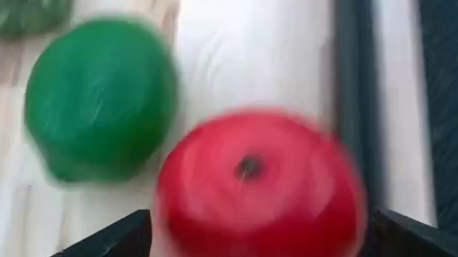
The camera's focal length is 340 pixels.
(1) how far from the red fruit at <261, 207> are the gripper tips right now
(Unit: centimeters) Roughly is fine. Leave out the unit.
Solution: 1
